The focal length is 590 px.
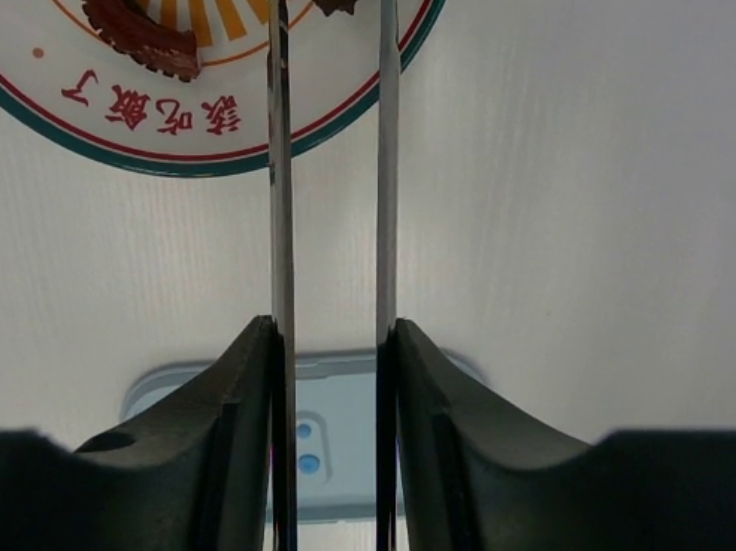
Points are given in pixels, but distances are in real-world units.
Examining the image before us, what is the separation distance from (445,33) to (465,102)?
0.027 metres

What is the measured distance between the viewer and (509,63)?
227 mm

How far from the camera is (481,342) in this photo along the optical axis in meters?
0.281

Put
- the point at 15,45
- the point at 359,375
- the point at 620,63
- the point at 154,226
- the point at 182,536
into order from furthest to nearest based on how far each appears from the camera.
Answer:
the point at 359,375, the point at 154,226, the point at 620,63, the point at 15,45, the point at 182,536

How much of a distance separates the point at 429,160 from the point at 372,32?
0.192 feet

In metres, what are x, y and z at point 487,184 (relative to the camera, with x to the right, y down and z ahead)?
(0.050, -0.039, 0.248)

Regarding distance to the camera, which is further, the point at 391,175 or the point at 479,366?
the point at 479,366

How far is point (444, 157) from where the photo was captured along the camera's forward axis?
242 millimetres

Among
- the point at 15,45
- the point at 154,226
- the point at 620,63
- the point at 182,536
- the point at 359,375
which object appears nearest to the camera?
the point at 182,536

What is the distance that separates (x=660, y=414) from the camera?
302 mm

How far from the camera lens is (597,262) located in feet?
0.869

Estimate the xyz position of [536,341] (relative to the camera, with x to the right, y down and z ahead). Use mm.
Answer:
(80, 31, 282)

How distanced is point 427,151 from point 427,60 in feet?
0.118

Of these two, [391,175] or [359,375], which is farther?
[359,375]

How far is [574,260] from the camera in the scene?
0.264m

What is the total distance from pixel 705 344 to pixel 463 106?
166 millimetres

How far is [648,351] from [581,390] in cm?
3.6

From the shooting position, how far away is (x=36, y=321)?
27.1cm

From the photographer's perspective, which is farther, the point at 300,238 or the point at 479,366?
the point at 479,366

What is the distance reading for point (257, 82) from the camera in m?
0.220

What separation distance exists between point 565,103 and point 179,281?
18.2 centimetres

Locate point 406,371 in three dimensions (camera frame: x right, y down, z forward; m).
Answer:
(0.007, 0.018, 0.110)

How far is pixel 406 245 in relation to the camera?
0.259 m
